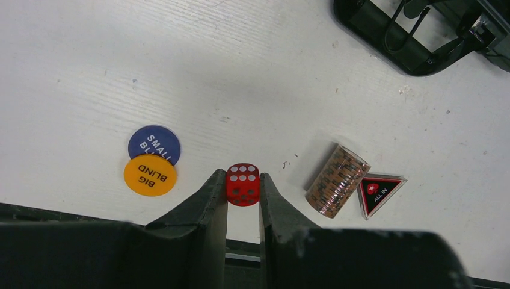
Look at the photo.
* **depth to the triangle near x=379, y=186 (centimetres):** 31
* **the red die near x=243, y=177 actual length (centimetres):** 2
